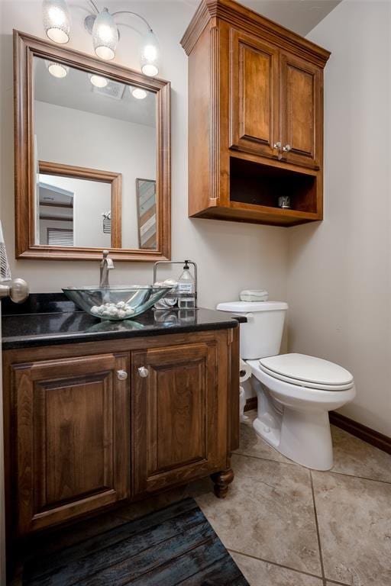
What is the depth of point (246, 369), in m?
1.589
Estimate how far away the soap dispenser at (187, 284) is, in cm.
152.9
